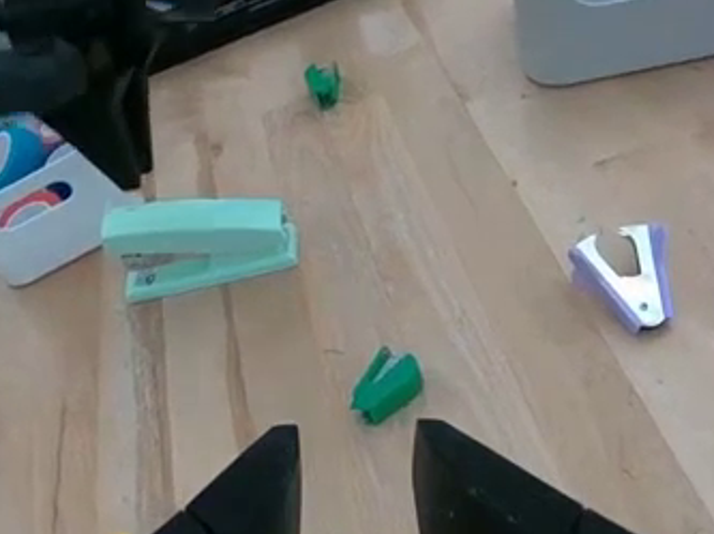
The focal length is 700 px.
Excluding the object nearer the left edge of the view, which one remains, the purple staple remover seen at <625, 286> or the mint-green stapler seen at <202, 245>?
the purple staple remover

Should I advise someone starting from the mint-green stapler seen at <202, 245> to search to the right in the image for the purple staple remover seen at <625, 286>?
yes

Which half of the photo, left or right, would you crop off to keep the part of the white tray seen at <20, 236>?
right

